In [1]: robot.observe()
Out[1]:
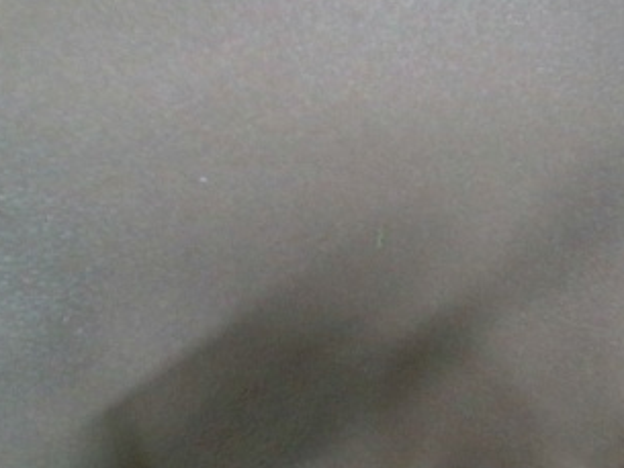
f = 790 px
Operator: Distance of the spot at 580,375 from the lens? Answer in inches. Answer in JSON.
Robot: {"value_in": 5.5}
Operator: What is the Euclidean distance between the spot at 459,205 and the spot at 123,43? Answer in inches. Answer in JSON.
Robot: {"value_in": 2.4}
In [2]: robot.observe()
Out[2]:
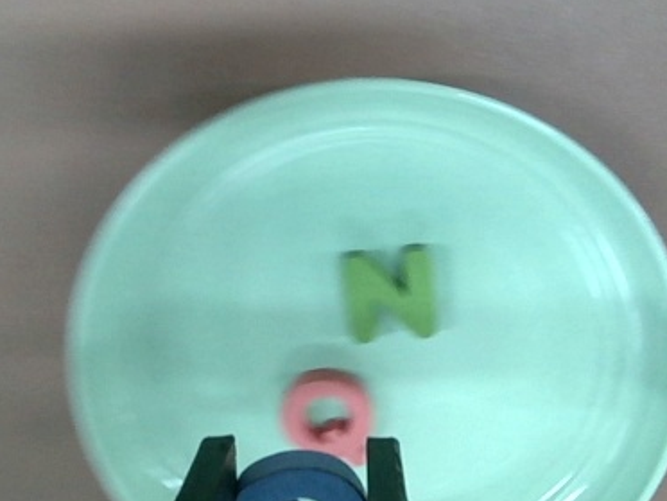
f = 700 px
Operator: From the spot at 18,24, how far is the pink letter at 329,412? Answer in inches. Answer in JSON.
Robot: {"value_in": 6.5}
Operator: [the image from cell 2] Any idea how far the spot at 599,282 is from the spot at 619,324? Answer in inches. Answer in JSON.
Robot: {"value_in": 0.6}
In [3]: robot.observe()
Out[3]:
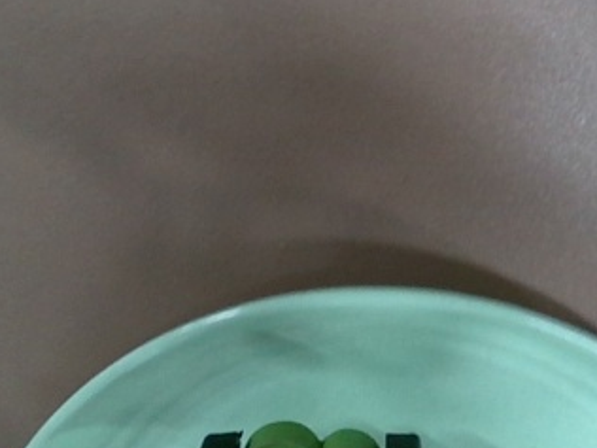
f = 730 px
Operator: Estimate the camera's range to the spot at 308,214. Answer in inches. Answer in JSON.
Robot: {"value_in": 6.7}
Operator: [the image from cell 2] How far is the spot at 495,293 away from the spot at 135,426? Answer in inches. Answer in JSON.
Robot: {"value_in": 5.2}
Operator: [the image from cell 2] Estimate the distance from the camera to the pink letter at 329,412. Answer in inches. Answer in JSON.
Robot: {"value_in": 9.8}
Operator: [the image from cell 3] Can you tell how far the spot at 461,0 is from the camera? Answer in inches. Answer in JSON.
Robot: {"value_in": 6.1}
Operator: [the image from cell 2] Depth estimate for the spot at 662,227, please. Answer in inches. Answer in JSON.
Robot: {"value_in": 8.9}
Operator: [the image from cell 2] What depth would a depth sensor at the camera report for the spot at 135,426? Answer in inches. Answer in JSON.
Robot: {"value_in": 9.7}
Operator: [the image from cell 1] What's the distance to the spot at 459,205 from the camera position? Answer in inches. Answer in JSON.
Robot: {"value_in": 5.3}
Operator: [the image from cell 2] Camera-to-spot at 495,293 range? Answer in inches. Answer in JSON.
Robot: {"value_in": 9.1}
